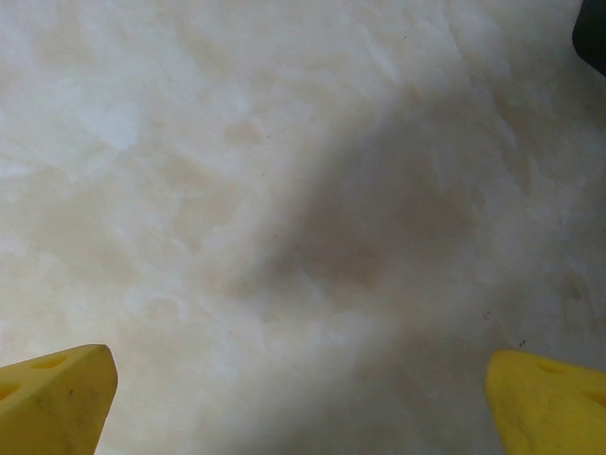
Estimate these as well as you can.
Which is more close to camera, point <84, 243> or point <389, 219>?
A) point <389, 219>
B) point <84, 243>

B

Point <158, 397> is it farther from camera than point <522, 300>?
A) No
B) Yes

A

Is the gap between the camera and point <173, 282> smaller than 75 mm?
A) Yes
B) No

B

